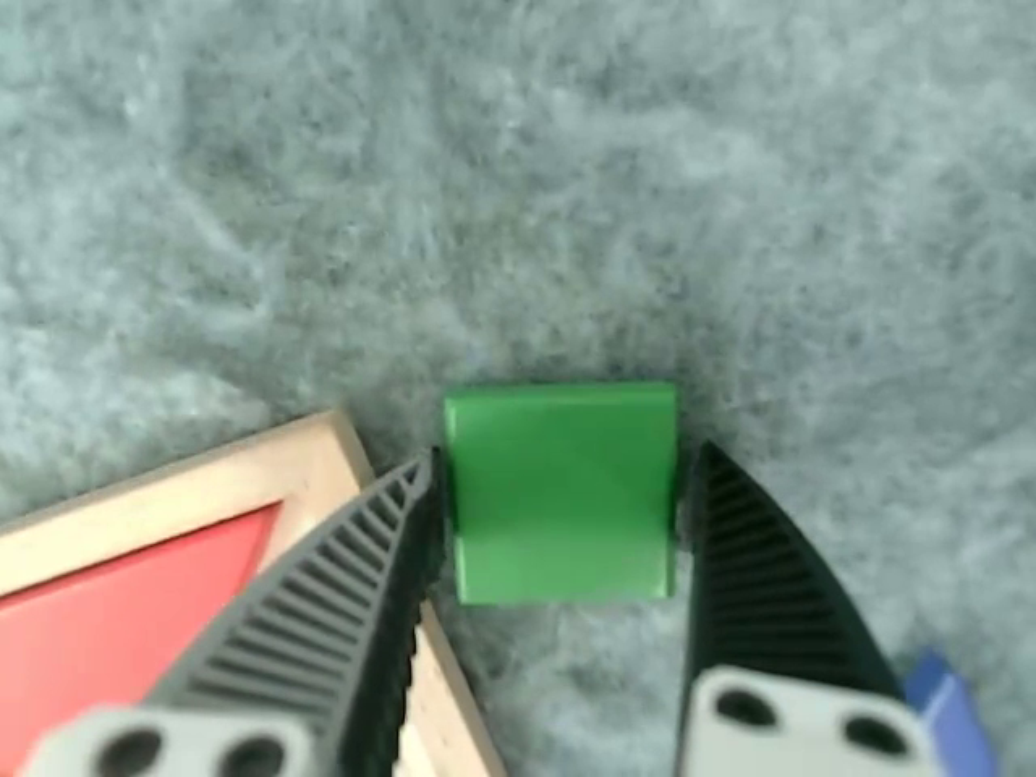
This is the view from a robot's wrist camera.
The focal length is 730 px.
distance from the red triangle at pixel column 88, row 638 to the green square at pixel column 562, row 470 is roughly 8.4 centimetres
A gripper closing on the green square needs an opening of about 3.5 centimetres.
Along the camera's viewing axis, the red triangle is 12.2 centimetres out.
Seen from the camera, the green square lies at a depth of 11.4 centimetres.
